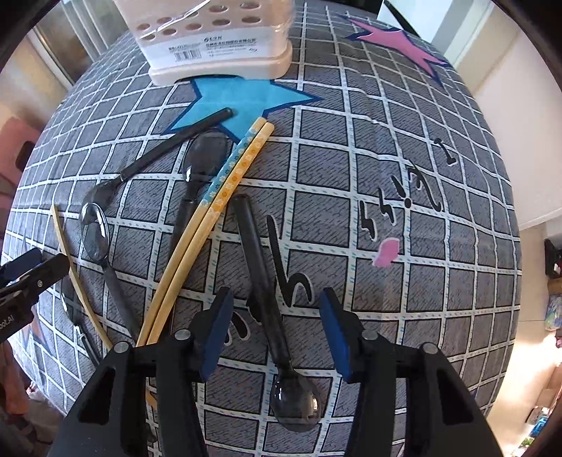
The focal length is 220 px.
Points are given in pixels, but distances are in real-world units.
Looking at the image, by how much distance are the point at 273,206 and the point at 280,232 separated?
17mm

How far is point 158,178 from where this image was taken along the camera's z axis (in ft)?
0.461

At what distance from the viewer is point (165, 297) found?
0.376ft

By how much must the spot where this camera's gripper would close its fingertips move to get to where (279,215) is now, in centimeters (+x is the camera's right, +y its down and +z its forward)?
(0.2, -5.2, 0.5)

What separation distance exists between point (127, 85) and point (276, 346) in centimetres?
32.5

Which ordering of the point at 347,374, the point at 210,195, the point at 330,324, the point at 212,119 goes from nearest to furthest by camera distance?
the point at 347,374
the point at 330,324
the point at 210,195
the point at 212,119

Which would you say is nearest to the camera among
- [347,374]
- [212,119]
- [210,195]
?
[347,374]

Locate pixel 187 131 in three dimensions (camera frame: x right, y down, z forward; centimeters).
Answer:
(-7.1, -8.8, 14.8)

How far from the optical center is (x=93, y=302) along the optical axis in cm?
12.0

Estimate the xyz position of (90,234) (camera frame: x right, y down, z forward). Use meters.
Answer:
(-0.155, -0.005, 0.131)

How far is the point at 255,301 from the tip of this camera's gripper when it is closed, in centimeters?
1.4

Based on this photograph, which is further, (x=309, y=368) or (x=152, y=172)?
(x=152, y=172)

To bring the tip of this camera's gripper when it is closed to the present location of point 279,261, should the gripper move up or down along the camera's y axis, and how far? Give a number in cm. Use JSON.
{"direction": "up", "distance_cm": 2.4}

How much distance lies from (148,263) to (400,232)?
173 mm

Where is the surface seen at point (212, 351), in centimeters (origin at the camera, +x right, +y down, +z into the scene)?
(-2.5, 4.4, 7.5)

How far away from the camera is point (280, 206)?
0.445ft

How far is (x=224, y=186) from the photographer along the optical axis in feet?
0.429

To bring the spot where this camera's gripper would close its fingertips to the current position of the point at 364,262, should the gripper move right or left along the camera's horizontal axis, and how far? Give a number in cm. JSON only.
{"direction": "right", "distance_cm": 5.5}

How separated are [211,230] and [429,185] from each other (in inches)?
6.65

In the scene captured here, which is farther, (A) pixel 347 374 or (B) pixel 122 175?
(B) pixel 122 175

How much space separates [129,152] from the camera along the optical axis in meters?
0.147

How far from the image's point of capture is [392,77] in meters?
0.171

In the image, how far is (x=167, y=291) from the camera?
0.116 m

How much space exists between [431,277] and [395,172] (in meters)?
0.083

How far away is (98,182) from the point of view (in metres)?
0.141

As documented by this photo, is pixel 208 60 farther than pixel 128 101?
No

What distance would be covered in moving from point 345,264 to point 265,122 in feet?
0.378
